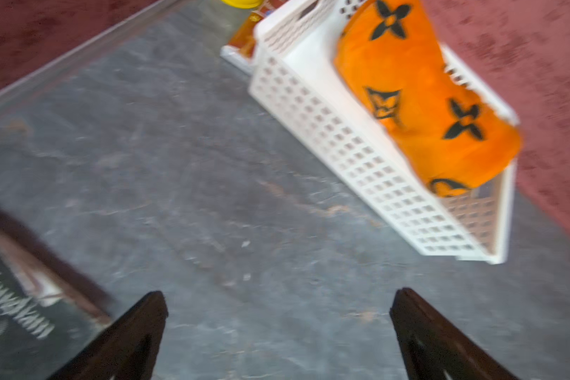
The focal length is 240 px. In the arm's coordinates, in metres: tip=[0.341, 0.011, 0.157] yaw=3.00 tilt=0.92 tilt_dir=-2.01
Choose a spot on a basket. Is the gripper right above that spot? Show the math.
Basket: pixel (328, 131)
Spot straight below the gripper: (223, 284)
Error right in the image: about 0.096 m
Error up in the image: about 0.146 m
Image right, in the arm's axes = (cos(yaw), sin(yaw)) = (cos(3.00), sin(3.00)) = (-0.990, 0.141)
Image up, in the arm's axes = (-sin(yaw), cos(yaw)) = (-0.141, -0.990)
Move = error right * image right + error up * image up = 0.096 * (-0.990, 0.141) + 0.146 * (-0.141, -0.990) = (-0.116, -0.131) m
New position = tip + move = (0.341, 0.011) + (-0.116, -0.131) = (0.225, -0.120) m
Length of the move = sqrt((-0.116)^2 + (-0.131)^2) = 0.175 m
Lined up (within 0.02 m)? 0.175 >= 0.02, so no
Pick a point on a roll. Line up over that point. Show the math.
Roll: pixel (420, 84)
Spot straight below the gripper: (223, 284)
Error right in the image: about 0.198 m
Error up in the image: about 0.202 m
Image right, in the arm's axes = (cos(yaw), sin(yaw)) = (cos(3.00), sin(3.00)) = (-0.990, 0.141)
Image up, in the arm's axes = (-sin(yaw), cos(yaw)) = (-0.141, -0.990)
Move = error right * image right + error up * image up = 0.198 * (-0.990, 0.141) + 0.202 * (-0.141, -0.990) = (-0.225, -0.172) m
New position = tip + move = (0.341, 0.011) + (-0.225, -0.172) = (0.116, -0.161) m
Length of the move = sqrt((-0.225)^2 + (-0.172)^2) = 0.283 m
Lined up before the move (within 0.02 m)? 0.283 >= 0.02, so no
